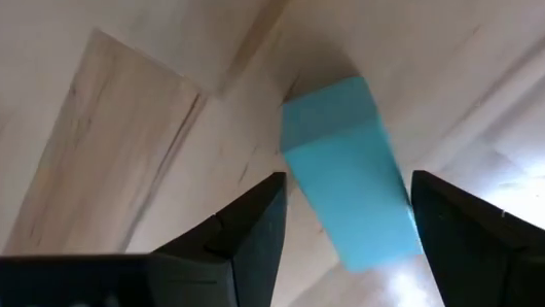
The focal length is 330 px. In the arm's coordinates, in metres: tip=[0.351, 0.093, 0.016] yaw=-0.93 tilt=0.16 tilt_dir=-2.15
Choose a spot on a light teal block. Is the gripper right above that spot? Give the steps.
Light teal block: at (344, 186)
Where the gripper would land: (354, 184)
Offset right in the image ≈ -0.003 m
Offset up in the image ≈ 0.004 m
Image right, in the arm's axes = (cos(yaw), sin(yaw)) = (cos(-0.93), sin(-0.93)) = (0.598, -0.802)
Image up, in the arm's axes = (-sin(yaw), cos(yaw)) = (0.802, 0.598)
Move = offset right × image right + offset up × image up = -0.003 × (0.598, -0.802) + 0.004 × (0.802, 0.598) = (0.001, 0.005) m
Target = tip + move = (0.351, 0.093) + (0.001, 0.005) = (0.352, 0.098) m
Length of the move = √(0.001² + 0.005²) = 0.005 m
Lined up (within 0.02 m)? 0.005 < 0.02, so yes
